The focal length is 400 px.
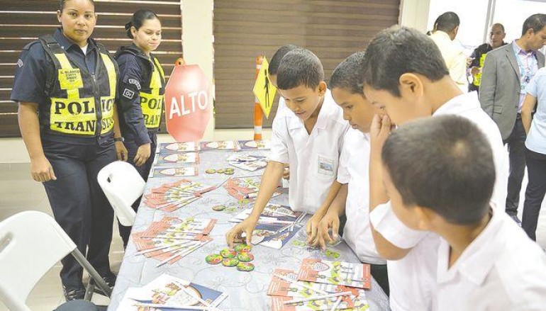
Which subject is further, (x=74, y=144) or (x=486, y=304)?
(x=74, y=144)

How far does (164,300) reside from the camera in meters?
1.13

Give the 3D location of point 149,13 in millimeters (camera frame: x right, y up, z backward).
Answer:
(-855, 980, -2770)

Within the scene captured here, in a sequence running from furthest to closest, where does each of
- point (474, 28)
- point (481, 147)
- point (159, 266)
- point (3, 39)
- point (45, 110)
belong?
point (474, 28) > point (3, 39) > point (45, 110) > point (159, 266) > point (481, 147)

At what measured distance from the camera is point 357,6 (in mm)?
4875

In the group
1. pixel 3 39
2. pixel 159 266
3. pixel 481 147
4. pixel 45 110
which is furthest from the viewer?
pixel 3 39

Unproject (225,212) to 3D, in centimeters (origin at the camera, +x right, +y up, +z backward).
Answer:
(-21, -25, -177)

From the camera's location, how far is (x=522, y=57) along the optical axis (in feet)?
10.6

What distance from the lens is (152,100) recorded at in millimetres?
2832

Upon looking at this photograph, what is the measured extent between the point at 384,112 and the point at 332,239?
1.97 feet

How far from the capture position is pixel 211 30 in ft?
14.8

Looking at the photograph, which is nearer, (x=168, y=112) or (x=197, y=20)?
(x=168, y=112)

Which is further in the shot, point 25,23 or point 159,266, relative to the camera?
point 25,23

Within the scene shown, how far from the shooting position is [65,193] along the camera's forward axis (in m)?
2.12

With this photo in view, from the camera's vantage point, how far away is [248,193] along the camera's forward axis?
201 cm

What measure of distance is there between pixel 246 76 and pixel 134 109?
2.38 metres

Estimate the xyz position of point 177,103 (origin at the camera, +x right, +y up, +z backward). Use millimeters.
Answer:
(-655, 360, -2752)

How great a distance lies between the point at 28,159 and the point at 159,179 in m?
3.26

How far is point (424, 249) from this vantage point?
3.11 feet

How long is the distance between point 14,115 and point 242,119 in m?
2.58

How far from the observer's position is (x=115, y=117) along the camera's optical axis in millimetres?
2584

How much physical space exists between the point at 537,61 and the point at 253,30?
2858mm

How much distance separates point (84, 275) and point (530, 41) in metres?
3.64
